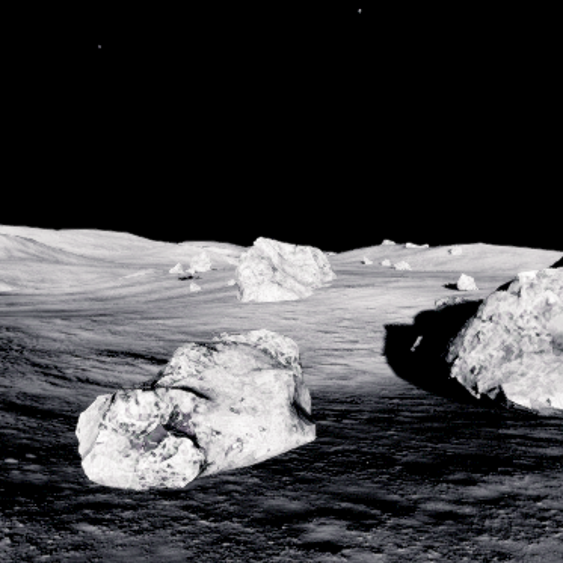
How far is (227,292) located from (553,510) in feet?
213

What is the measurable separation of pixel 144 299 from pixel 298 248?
26.9 m

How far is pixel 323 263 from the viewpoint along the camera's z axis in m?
67.5

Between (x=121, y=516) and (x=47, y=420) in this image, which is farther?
(x=47, y=420)

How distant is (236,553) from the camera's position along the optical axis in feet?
21.1

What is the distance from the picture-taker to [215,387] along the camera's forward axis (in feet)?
35.1

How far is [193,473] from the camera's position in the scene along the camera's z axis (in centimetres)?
860

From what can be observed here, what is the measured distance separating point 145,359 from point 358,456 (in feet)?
64.0

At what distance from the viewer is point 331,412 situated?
16817 millimetres

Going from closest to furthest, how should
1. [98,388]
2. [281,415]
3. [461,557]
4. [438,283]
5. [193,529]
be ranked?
1. [461,557]
2. [193,529]
3. [281,415]
4. [98,388]
5. [438,283]

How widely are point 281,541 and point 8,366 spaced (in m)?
19.7

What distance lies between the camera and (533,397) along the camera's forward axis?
13.9 meters

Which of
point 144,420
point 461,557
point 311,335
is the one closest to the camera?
point 461,557

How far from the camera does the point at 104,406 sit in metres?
10.0

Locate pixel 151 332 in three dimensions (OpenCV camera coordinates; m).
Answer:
(-9.54, 4.12, 38.31)

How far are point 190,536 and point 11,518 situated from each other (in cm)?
269

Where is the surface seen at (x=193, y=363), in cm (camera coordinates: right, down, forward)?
(-191, 191, 1124)

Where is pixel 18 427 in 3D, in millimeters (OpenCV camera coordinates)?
(-6421, 3736, 12865)

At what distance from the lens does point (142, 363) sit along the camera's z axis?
89.5 feet

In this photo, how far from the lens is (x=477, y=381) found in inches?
642

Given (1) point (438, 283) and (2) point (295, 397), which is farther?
(1) point (438, 283)

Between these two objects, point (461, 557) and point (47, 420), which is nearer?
point (461, 557)

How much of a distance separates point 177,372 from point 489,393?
10.6 m
